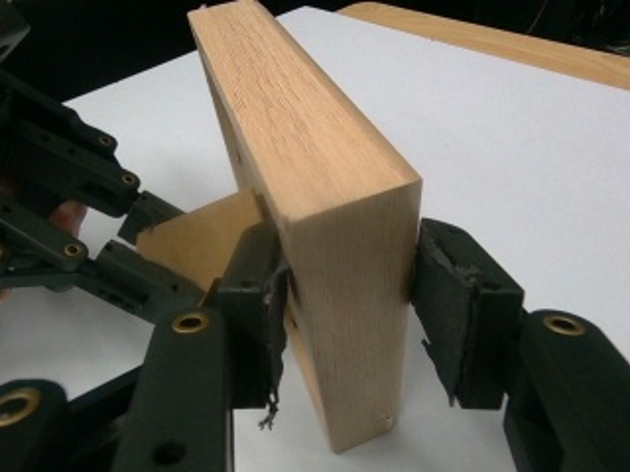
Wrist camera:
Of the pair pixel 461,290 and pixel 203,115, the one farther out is pixel 203,115.
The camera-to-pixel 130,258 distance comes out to 153 millimeters.
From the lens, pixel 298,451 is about 159 millimeters away.
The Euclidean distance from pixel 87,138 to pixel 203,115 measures 187 millimeters.
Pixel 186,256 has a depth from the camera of 160 millimeters.
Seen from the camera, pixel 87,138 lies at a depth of 182 millimeters.
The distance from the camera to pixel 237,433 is 165 millimeters.
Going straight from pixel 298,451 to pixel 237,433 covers 25 millimeters.
